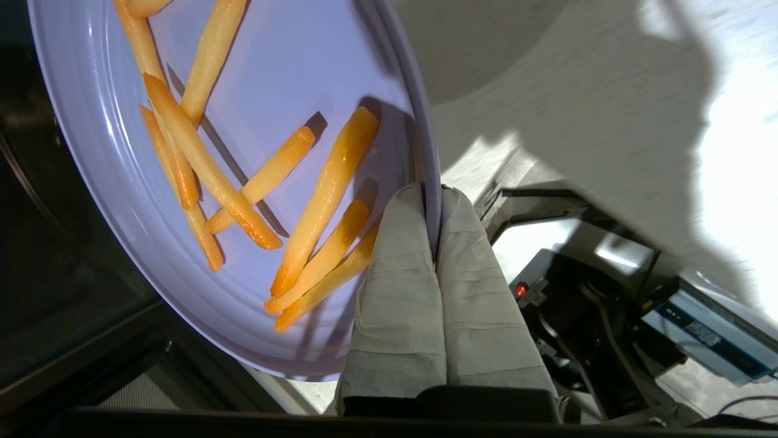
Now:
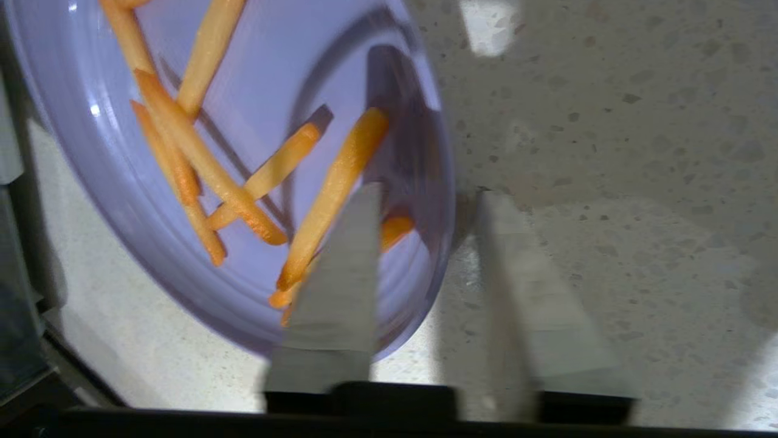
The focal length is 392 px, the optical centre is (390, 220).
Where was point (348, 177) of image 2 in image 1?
moved
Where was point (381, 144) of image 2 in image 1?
moved
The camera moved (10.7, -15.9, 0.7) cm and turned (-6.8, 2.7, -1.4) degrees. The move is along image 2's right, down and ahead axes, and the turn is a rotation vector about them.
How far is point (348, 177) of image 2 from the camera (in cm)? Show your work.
In image 1: it moved, so can't triangulate
Depth by eye ≈ 13.0 cm
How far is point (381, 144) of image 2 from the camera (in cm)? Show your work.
In image 1: it moved, so can't triangulate
Depth by eye ≈ 12.9 cm
